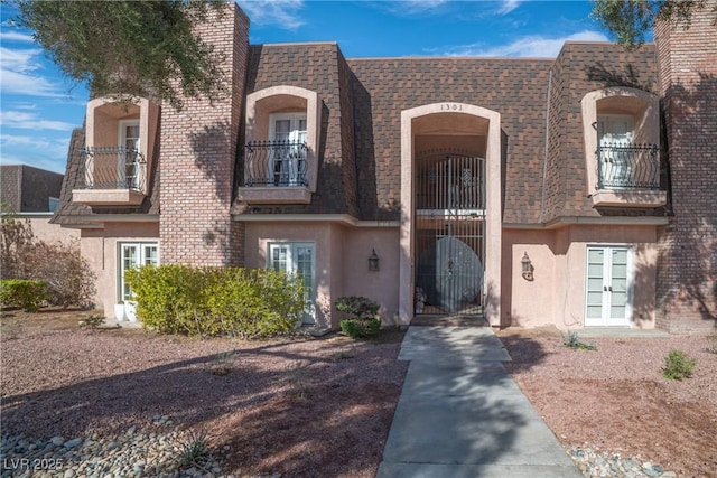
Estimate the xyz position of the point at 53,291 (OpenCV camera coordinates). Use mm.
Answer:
(-10037, 1731, 14883)

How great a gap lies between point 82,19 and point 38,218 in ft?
42.7

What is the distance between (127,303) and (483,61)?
1213 cm

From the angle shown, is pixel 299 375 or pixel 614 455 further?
pixel 299 375

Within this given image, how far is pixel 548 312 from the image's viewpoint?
1205 centimetres

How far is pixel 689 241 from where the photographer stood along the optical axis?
10.6 meters

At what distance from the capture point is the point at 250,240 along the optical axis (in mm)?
11734

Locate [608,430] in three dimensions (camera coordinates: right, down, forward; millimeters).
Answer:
(2865, 2192, 5180)

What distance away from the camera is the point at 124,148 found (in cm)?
1214

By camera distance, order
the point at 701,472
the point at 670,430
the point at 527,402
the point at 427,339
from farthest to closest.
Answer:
the point at 427,339 > the point at 527,402 > the point at 670,430 > the point at 701,472

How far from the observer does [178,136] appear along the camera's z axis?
11.5 meters

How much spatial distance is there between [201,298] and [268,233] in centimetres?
235

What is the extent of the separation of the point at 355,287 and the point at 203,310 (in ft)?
13.2

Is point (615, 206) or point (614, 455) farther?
point (615, 206)

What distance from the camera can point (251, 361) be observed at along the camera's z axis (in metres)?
8.27

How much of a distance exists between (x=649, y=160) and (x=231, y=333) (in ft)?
35.3

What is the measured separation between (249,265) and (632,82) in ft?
35.4

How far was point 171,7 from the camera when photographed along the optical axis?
720cm

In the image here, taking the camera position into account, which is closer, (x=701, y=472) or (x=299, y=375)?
(x=701, y=472)

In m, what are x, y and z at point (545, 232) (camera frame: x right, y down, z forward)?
(4.98, -0.18, 12.09)

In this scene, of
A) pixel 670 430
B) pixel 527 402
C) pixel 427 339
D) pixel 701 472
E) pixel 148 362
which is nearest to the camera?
pixel 701 472

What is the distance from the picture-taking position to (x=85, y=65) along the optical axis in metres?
7.01

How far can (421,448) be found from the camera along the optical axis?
4820mm
